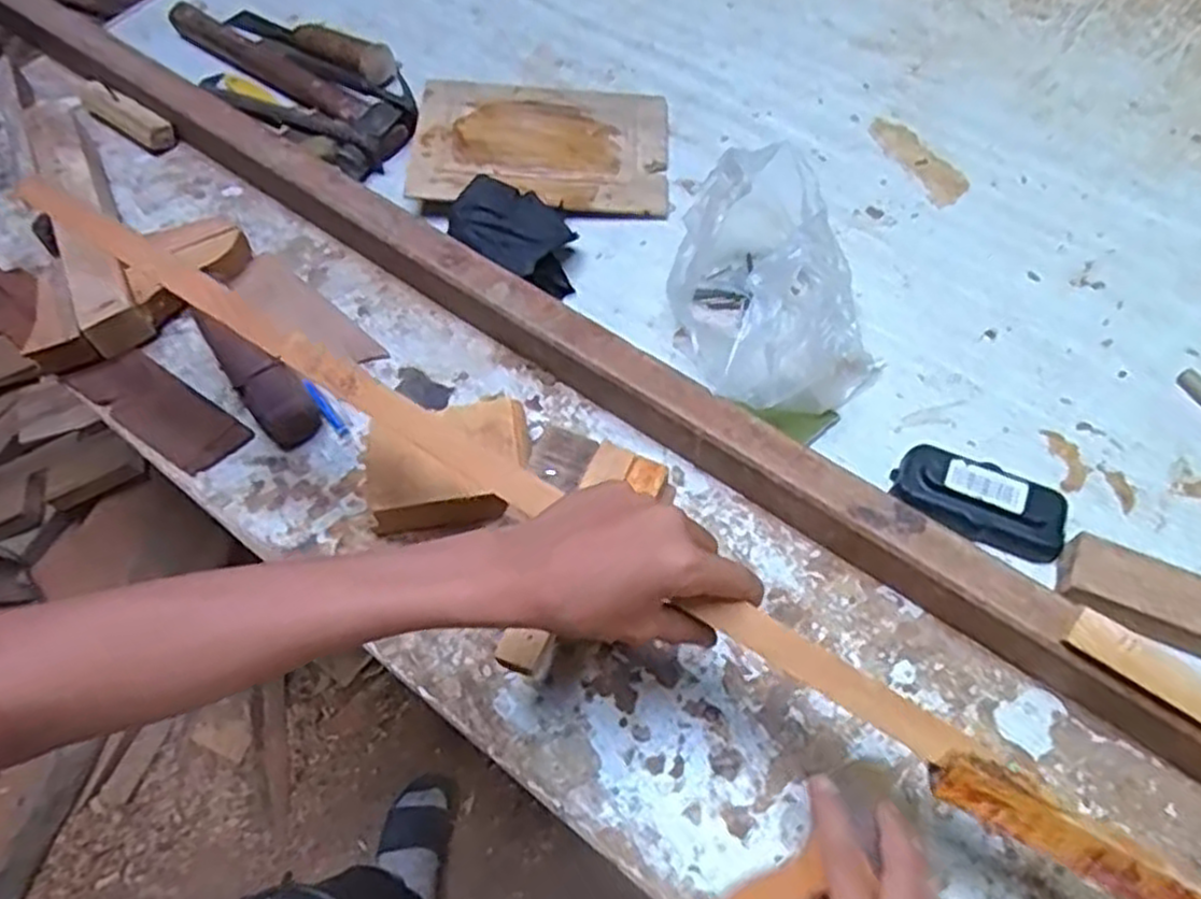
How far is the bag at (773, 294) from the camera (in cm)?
56.1
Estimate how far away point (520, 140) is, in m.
0.686
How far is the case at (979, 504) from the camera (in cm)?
52.4
